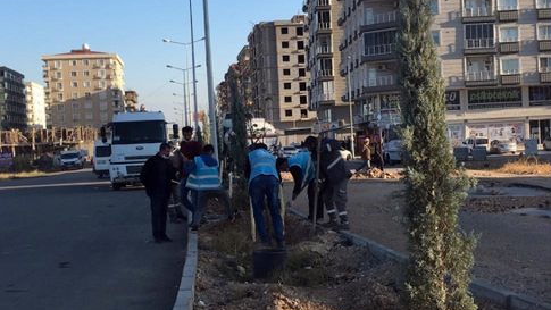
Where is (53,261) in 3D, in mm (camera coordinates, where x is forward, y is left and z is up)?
(10184, 3227, -1557)

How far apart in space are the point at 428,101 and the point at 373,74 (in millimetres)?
62437

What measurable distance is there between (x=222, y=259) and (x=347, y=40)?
67208mm

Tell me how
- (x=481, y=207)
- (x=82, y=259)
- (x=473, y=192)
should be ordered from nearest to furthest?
(x=82, y=259) < (x=481, y=207) < (x=473, y=192)

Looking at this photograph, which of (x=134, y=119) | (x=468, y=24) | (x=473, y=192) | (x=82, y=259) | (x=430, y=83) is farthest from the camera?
(x=468, y=24)

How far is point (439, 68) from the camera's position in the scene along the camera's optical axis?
3734 millimetres

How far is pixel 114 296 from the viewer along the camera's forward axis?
7682 mm

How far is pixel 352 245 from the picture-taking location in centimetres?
984

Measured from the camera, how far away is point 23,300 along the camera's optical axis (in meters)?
7.66

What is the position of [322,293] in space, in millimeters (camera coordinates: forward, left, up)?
(6892, -464, -1380)

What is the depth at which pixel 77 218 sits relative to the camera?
16.3m

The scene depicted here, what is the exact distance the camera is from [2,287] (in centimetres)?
836

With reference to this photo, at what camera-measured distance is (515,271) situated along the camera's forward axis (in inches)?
287

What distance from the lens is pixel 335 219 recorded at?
1194 centimetres

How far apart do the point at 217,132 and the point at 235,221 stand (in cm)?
1364

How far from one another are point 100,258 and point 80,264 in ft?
1.67

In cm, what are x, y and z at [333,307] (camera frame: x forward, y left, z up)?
(614, -51, -135)

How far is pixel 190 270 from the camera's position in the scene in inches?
306

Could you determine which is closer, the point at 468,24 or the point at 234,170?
the point at 234,170

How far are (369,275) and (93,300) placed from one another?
9.93 feet

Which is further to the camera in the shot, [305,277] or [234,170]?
[234,170]

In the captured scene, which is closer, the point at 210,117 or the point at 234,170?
the point at 234,170

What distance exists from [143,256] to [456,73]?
57.4 m
